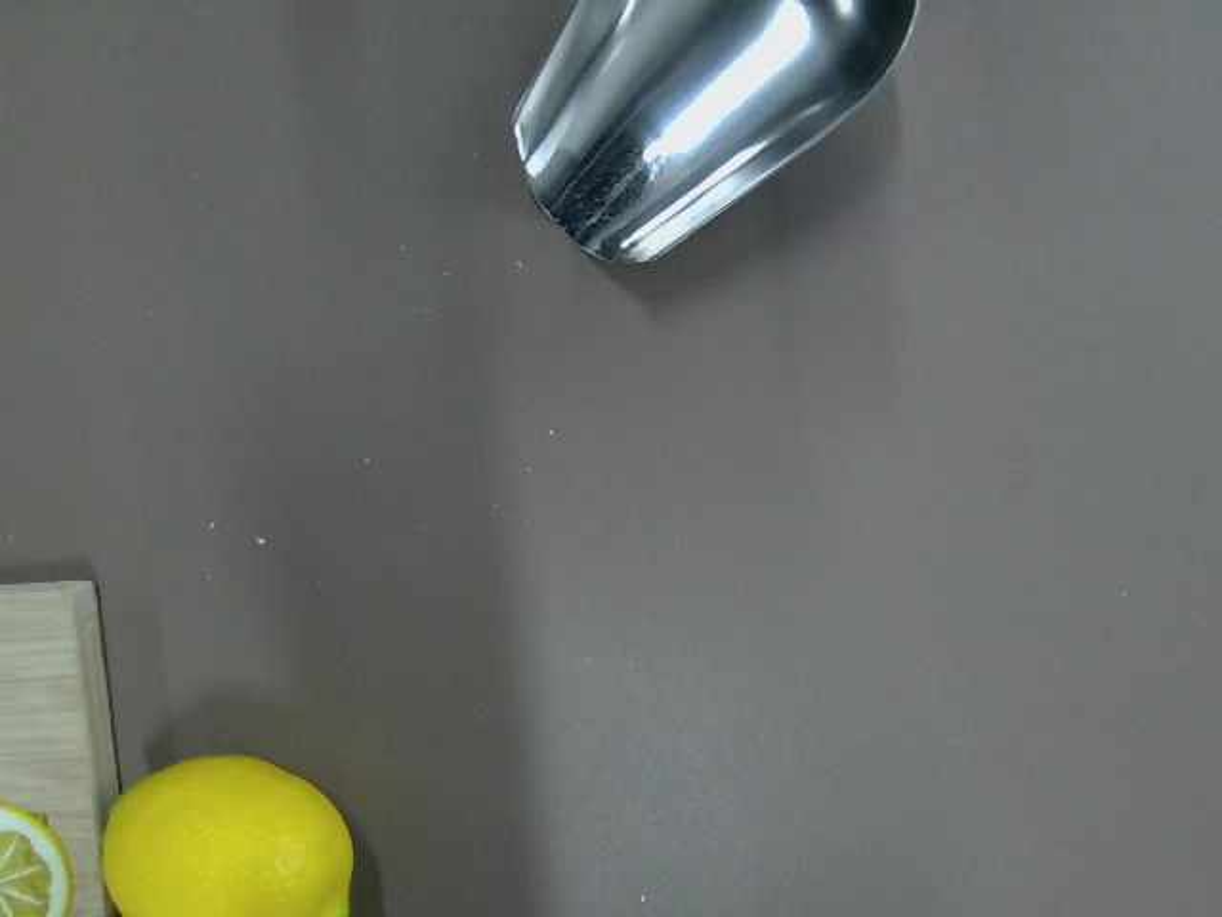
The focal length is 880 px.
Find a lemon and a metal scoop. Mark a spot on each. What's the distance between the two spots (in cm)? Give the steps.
Lemon: at (226, 835), depth ≈ 28.9 cm
Metal scoop: at (663, 106), depth ≈ 29.8 cm
Difference in the image plane ≈ 28.2 cm
Depth difference = 29.8 − 28.9 = 0.9 cm
Straight-line distance = √(difference in the image plane² + depth difference²) = √(28.2² + 0.9²) = 28.2 cm
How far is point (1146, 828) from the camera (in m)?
0.328
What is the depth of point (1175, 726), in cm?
32.5
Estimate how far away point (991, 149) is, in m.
0.316
